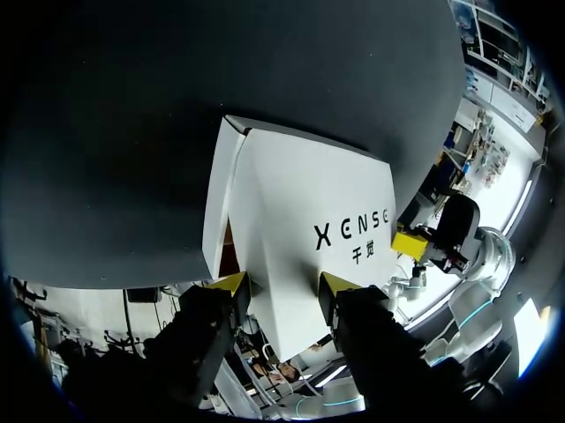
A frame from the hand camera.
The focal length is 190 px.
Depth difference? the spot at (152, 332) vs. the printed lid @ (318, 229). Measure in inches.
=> 42.8
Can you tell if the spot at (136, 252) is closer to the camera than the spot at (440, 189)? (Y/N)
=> Y
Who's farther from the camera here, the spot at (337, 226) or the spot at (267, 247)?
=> spot at (337, 226)
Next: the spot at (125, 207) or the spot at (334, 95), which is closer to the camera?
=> spot at (125, 207)
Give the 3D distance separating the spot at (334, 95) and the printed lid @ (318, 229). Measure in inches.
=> 4.9
